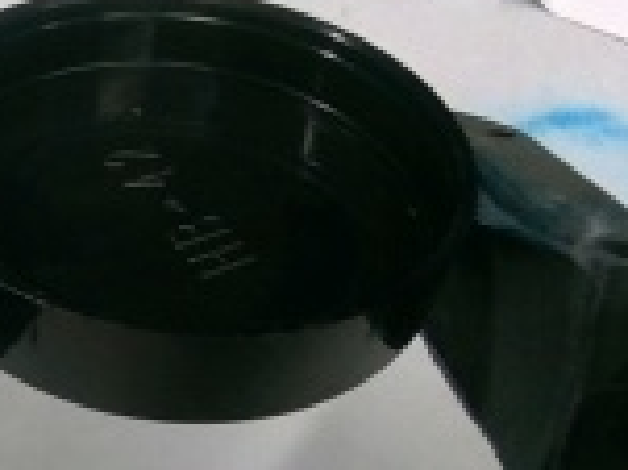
[request] How distant is pixel x=126, y=172 from the cap @ x=176, y=226?
[reply] ~8 millimeters.
[request] What distance separates the cap @ x=176, y=226 from the camera?
[reply] ~87 millimeters.
[request] Pixel x=2, y=139 — depth?
[reply] ~86 millimeters.
[request] What's the as-the-crow-flies distance from pixel x=2, y=139 to pixel x=97, y=205?
[reply] ~12 millimeters.
[request] How far off is pixel x=97, y=205 from whoever took this picture?
[reply] ~87 millimeters.
[request] From where this photo was taken, how far away is pixel x=580, y=6?
[reply] ~207 millimeters.
[request] Let me know the depth of pixel x=505, y=322.
[reply] ~84 millimeters.
